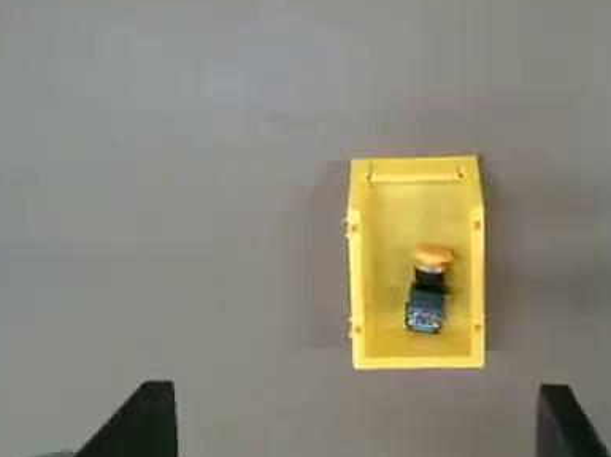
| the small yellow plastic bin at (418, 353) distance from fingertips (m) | 0.410 |
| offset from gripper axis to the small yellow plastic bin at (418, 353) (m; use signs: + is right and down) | +0.024, +0.142 |
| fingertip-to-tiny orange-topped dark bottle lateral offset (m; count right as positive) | +0.032 |
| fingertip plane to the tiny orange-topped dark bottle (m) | 0.419 |
